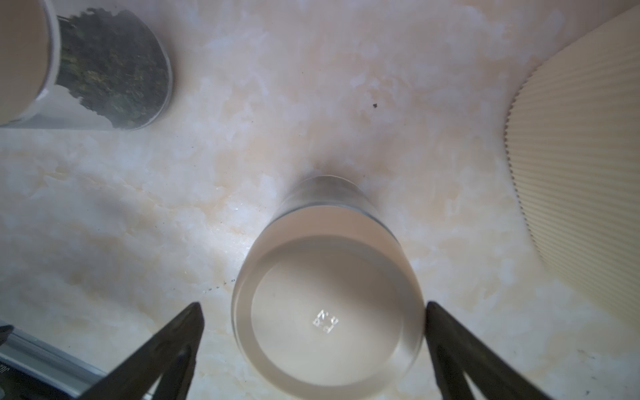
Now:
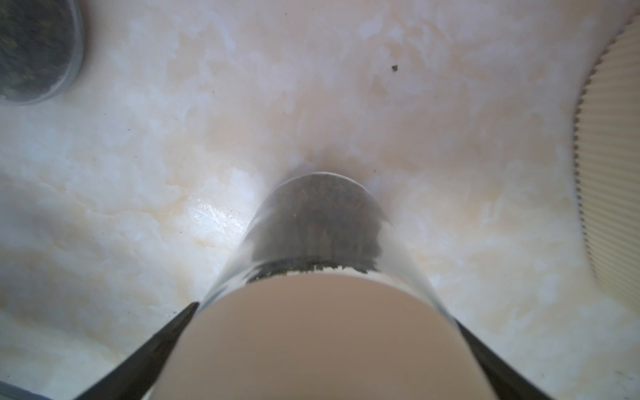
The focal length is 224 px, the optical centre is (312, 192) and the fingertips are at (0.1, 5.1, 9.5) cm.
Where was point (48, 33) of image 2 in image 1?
[158, 88]
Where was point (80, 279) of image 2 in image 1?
[141, 260]
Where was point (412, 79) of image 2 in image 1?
[387, 112]
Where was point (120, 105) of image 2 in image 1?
[188, 130]
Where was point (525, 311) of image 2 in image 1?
[491, 291]
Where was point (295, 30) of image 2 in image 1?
[308, 82]
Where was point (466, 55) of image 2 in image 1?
[423, 97]
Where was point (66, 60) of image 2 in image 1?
[162, 102]
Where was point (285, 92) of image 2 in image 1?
[301, 121]
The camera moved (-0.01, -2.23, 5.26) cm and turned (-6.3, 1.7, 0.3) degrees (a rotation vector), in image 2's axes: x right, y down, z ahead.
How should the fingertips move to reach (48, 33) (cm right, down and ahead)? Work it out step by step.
Match in image 1: (158, 88)
Lens distortion: small
Without the rotation = (158, 88) rotated by (6.3, -1.7, -0.3) degrees = (137, 54)
Parallax in x = 137 - 48 = 89 px
Pixels from centre = 137 - 312 = -175 px
Depth = (focal length * move right - pixels from centre * move ahead) / parallax = (224 * (-0.01) - (-175) * 5.26) / 89 = (-2.24 - (-920.5)) / 89 = 918.26 / 89 = 10.3 cm
Right of the camera: about -12.2 cm
Down from the camera: about -6.8 cm
Offset = (right, down, depth) - fingertips = (-12.2, -6.8, 10.3) - (0.1, 5.1, 9.5) = (-12.3, -11.9, 0.8) cm
Is that point where the fingertips would close? no
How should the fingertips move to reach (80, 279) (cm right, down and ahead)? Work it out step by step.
Match in image 1: (141, 260)
Lens distortion: small
Without the rotation = (141, 260) rotated by (6.3, -1.7, -0.3) degrees = (135, 236)
Parallax in x = 135 - 80 = 55 px
Pixels from centre = 135 - 312 = -177 px
Depth = (focal length * move right - pixels from centre * move ahead) / parallax = (224 * (-0.01) - (-177) * 5.26) / 55 = (-2.24 - (-931.02)) / 55 = 928.78 / 55 = 16.9 cm
Right of the camera: about -17.5 cm
Down from the camera: about 6.2 cm
Offset = (right, down, depth) - fingertips = (-17.5, 6.2, 16.9) - (0.1, 5.1, 9.5) = (-17.6, 1.1, 7.4) cm
Is that point where the fingertips would close? no
